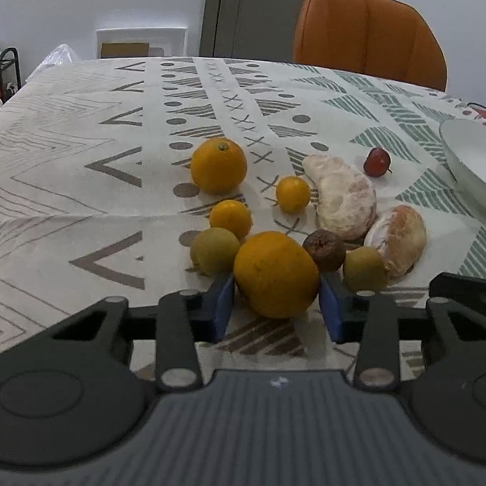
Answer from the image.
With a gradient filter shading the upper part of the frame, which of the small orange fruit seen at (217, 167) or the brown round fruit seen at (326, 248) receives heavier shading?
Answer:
The small orange fruit.
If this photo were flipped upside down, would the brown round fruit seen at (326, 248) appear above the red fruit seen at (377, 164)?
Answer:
Yes.
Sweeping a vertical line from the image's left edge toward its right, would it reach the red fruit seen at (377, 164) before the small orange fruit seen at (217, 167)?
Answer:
No.
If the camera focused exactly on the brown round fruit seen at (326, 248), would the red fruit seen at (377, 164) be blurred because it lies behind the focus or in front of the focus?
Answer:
Behind the focus.
